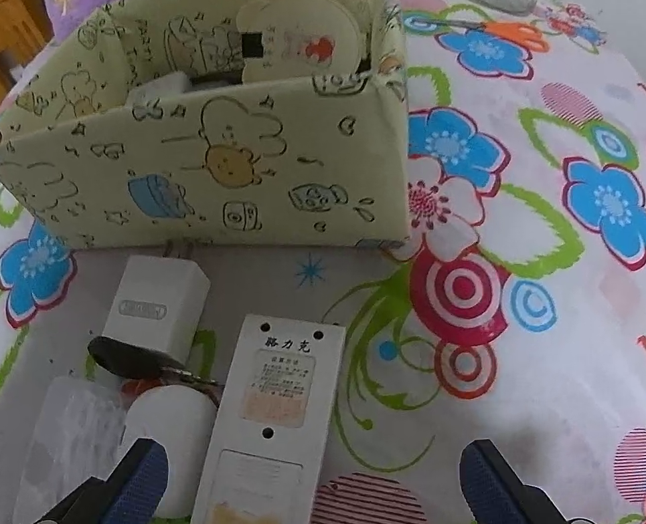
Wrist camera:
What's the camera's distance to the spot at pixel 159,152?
about 0.15 meters

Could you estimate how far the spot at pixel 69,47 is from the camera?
about 0.20 meters

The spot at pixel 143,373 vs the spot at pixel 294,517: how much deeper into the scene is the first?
about 0.05 meters

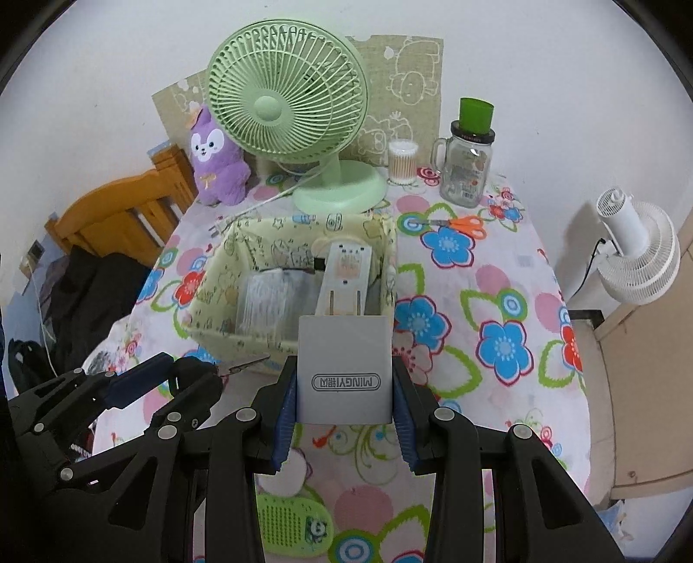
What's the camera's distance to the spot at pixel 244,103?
about 0.24 meters

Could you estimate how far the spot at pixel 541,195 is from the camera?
about 0.50 meters

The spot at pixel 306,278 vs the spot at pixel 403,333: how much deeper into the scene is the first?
about 0.05 meters

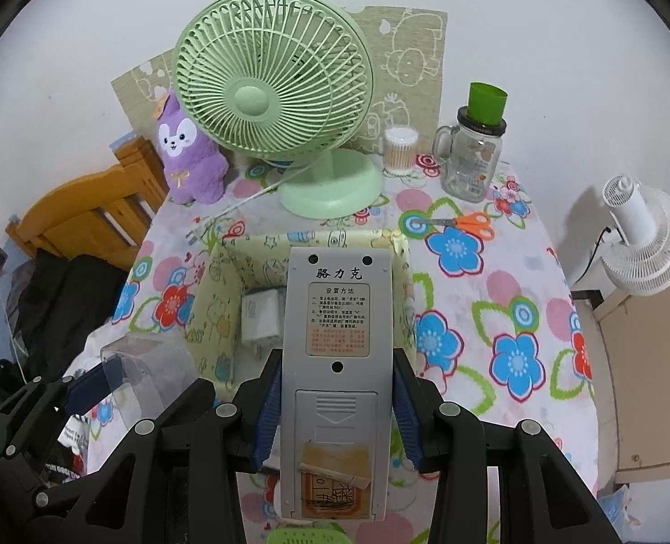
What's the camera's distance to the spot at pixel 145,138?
about 0.44 meters

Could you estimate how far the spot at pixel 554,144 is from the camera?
about 0.41 meters

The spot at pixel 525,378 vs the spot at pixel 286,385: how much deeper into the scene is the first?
about 0.15 meters

